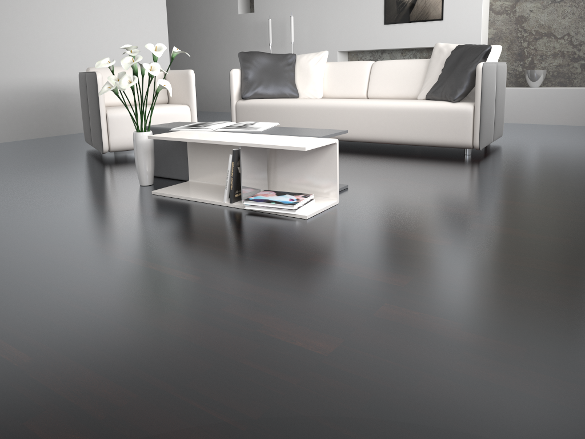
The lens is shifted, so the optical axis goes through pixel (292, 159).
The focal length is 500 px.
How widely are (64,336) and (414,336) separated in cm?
86

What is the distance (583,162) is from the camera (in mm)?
3299

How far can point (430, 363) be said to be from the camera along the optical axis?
1.10 meters

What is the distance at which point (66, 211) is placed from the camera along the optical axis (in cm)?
238

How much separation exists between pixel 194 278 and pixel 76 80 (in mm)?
4624

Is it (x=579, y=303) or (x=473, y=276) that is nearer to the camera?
(x=579, y=303)

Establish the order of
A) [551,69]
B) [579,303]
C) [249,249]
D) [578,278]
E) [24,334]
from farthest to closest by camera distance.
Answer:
[551,69] > [249,249] > [578,278] > [579,303] > [24,334]

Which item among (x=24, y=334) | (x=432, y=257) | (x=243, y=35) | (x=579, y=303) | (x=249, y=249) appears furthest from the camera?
(x=243, y=35)

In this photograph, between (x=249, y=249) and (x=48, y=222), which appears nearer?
(x=249, y=249)

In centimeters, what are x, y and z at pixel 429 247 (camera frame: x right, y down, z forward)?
(49, 32, 180)

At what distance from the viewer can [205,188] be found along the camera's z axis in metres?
2.73

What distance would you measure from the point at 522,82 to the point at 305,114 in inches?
117

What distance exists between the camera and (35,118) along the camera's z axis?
5.19 metres

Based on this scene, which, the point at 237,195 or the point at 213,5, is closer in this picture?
the point at 237,195

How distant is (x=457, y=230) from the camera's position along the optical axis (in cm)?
198

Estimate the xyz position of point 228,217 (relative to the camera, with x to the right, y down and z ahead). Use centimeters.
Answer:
(-28, 26, 223)

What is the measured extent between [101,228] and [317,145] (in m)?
0.98

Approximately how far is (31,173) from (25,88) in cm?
215

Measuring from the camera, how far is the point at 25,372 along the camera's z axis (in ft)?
3.60

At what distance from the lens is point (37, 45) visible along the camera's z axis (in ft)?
16.9

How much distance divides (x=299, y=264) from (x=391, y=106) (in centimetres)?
238

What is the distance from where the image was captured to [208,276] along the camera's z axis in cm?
159

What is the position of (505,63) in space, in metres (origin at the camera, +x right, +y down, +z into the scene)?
(1.72, -0.77, 4.08)
